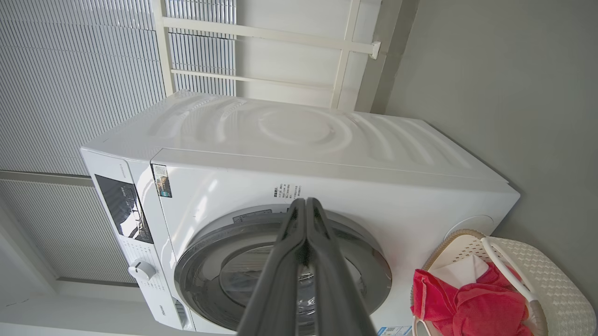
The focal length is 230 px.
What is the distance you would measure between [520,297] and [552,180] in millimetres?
218

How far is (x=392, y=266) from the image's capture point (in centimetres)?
53.4

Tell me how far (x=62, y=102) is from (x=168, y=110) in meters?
1.23

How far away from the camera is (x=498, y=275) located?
0.44 metres

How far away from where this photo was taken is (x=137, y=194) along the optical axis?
0.43m

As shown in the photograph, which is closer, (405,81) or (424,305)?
(424,305)

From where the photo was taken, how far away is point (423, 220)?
460mm

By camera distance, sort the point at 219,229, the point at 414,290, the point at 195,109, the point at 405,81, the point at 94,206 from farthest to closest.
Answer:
the point at 94,206
the point at 405,81
the point at 195,109
the point at 414,290
the point at 219,229

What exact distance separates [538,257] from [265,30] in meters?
1.22

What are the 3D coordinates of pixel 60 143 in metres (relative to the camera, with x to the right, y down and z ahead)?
(-1.490, -0.142, 1.369)

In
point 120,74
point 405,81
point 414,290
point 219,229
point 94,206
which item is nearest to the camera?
point 219,229

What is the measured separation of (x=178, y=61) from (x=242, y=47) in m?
0.35

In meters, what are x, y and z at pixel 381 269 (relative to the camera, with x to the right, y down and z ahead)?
(0.173, 0.215, 0.476)

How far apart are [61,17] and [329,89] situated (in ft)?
4.55

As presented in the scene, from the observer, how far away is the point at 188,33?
1110mm

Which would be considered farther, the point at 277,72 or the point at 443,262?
the point at 277,72

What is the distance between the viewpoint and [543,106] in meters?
0.42

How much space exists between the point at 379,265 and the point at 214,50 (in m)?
1.21

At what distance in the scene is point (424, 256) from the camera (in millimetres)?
515

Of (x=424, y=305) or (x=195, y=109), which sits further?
(x=195, y=109)

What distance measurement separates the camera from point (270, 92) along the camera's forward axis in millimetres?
1264

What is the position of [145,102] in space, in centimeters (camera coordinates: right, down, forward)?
(-86.3, -36.0, 127.2)

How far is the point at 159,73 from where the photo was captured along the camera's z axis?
1.19m
